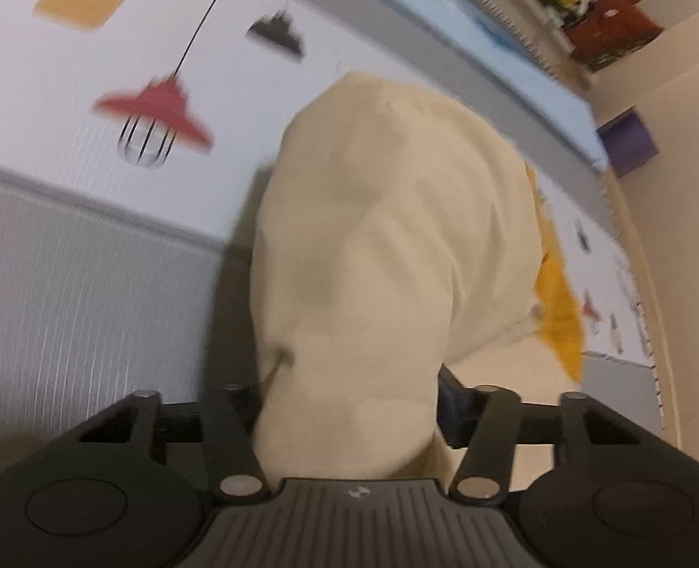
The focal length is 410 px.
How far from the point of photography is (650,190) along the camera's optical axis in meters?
1.163

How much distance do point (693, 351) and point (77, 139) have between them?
1509 millimetres

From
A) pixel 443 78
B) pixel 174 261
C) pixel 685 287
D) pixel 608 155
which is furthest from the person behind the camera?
pixel 608 155

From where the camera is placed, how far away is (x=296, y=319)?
0.116 m

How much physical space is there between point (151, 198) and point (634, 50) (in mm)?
1633

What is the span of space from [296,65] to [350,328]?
0.260 meters

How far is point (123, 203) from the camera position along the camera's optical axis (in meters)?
0.168

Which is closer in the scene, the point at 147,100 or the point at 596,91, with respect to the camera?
the point at 147,100

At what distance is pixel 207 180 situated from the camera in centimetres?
20.4

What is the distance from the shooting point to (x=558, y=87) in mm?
816

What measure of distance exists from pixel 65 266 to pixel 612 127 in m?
1.575

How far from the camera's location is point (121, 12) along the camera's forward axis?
0.635 feet

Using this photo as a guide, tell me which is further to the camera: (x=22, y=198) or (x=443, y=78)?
(x=443, y=78)

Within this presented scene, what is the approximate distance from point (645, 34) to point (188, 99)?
1557 mm

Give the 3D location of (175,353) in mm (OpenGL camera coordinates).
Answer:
(-77, -31, -164)

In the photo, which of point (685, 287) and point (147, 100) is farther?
point (685, 287)

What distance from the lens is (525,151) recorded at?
57.0 centimetres

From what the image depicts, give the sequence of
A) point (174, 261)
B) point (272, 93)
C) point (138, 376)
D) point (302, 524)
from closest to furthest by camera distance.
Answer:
point (302, 524) < point (138, 376) < point (174, 261) < point (272, 93)

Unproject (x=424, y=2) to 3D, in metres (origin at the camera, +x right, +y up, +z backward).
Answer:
(0.115, 0.446, -0.522)

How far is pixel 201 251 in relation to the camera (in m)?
0.190

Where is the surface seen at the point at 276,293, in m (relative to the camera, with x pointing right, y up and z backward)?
(-0.022, -0.003, -0.123)

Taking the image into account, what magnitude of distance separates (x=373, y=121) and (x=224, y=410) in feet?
0.370

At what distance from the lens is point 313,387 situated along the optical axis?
0.103 metres
